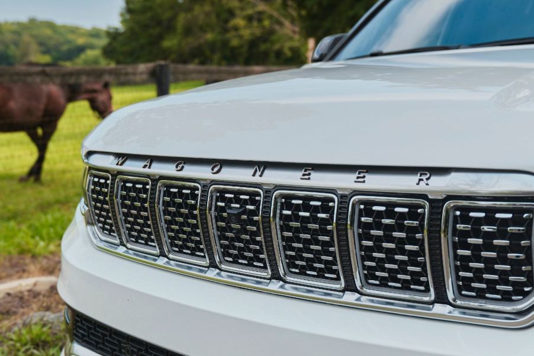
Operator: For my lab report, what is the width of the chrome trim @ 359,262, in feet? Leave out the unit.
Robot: 0.5
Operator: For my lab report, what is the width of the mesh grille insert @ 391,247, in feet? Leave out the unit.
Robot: 0.5
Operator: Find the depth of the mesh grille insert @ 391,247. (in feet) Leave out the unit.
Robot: 5.6
